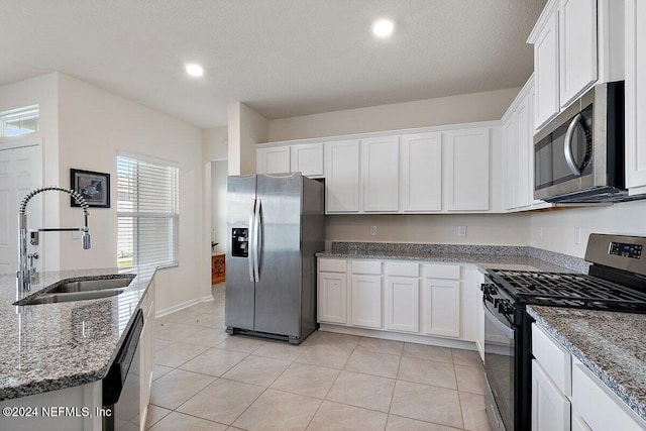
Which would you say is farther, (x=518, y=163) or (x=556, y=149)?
(x=518, y=163)

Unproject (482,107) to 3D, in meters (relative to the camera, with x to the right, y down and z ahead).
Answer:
(1.83, -1.23, 3.56)

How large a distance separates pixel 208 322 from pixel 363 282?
2058 mm

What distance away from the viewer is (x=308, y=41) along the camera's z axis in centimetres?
255

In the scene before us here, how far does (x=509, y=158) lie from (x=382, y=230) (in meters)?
1.58

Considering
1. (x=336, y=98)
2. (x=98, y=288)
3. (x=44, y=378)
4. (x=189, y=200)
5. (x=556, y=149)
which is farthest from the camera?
(x=189, y=200)

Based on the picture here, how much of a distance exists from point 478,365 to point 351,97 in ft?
10.1

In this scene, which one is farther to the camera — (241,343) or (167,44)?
(241,343)

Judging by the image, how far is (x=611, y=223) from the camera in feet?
6.15

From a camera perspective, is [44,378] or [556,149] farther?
[556,149]

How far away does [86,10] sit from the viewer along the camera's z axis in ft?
7.08

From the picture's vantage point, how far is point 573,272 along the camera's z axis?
86.5 inches

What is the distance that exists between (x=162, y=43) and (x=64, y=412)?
8.86ft

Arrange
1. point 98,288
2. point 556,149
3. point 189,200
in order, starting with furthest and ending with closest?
point 189,200 → point 98,288 → point 556,149

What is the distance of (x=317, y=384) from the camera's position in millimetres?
2453

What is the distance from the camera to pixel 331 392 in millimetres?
2338

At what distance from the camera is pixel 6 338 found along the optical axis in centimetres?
101

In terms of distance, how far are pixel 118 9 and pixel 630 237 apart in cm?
338

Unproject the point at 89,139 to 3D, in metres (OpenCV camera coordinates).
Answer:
(-2.48, -0.80, 3.31)

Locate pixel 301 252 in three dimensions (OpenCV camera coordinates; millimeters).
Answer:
(-227, 391, 3266)

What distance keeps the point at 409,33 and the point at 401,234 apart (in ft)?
7.17

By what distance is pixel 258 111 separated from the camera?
4184 millimetres

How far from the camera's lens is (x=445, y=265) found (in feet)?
10.1
